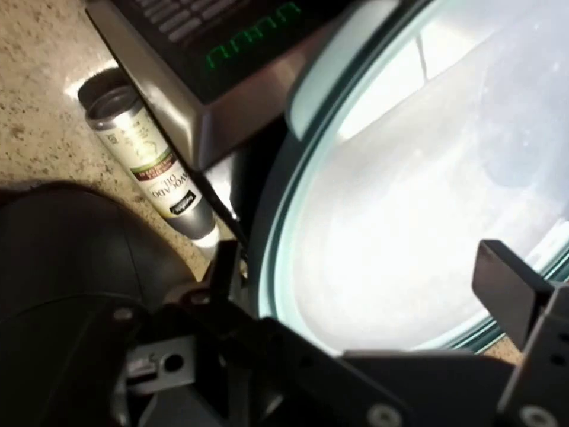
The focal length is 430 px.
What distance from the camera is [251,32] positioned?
0.615 ft

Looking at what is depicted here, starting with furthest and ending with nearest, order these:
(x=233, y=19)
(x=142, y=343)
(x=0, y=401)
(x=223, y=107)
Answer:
(x=0, y=401) > (x=233, y=19) > (x=223, y=107) > (x=142, y=343)

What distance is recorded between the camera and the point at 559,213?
26.7 centimetres

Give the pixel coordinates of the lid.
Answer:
[400, 237]

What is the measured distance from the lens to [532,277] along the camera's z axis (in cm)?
13.1

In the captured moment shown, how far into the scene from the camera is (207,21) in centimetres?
20.9

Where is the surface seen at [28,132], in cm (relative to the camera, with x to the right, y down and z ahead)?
(-22.6, -7.2, 38.2)

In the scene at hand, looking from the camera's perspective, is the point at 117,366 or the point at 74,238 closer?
the point at 117,366

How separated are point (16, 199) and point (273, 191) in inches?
13.70

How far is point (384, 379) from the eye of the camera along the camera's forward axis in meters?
0.090

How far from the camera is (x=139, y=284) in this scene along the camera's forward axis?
1.085ft

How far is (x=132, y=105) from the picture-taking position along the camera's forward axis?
0.358 meters

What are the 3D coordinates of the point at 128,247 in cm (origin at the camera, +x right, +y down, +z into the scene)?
(-13.1, 2.8, 36.1)

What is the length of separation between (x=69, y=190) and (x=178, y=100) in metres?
0.279

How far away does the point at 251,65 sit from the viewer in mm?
167

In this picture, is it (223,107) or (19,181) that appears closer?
(223,107)

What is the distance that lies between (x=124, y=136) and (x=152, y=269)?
0.113 m

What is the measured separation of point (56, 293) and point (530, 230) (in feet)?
1.016
